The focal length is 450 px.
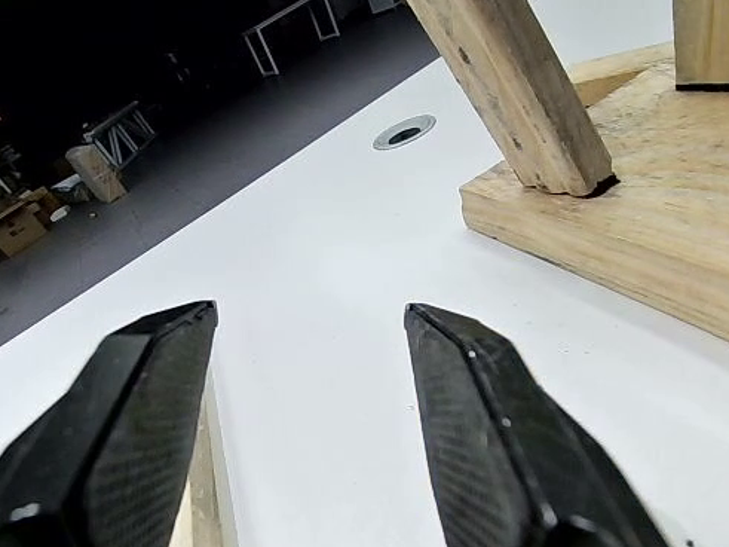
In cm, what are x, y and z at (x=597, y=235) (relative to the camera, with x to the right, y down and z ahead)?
(8.8, -1.4, 18.1)

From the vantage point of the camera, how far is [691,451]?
5.19 inches

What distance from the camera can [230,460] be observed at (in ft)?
0.616

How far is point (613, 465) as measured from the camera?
2.29 inches

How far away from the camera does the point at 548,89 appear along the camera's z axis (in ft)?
0.585

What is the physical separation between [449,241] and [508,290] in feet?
0.188

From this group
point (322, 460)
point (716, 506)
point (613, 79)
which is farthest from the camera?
point (613, 79)

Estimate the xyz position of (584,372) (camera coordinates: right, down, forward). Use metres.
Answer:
(0.076, 0.035, 0.163)

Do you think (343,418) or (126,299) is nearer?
(343,418)

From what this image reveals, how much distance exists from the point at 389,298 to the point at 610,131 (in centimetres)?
13.2

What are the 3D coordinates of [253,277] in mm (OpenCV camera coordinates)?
(-80, 3, 316)

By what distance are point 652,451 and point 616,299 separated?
66 millimetres

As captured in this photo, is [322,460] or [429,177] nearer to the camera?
[322,460]

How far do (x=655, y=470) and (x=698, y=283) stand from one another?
6.1 centimetres

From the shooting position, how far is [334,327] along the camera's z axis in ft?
0.769

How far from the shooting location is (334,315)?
0.793 feet

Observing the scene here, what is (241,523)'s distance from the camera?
161 mm

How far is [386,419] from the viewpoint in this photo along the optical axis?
0.176 metres

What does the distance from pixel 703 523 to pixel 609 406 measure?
39mm

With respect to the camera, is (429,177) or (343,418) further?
(429,177)

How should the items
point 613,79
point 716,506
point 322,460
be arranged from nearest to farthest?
point 716,506 → point 322,460 → point 613,79

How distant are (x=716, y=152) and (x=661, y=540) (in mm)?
189

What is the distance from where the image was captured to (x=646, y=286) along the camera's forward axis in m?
0.172
